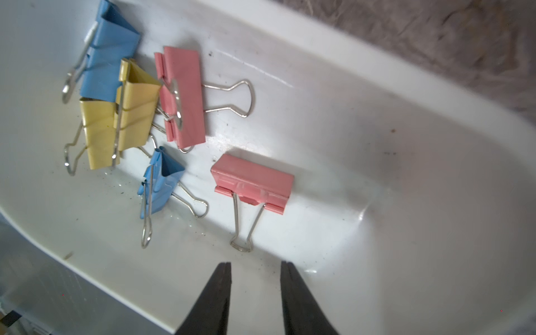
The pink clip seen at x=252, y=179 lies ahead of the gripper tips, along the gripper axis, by 4.2 centimetres.
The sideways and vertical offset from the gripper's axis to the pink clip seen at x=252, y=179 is 0.4 centimetres left and 2.6 centimetres up.
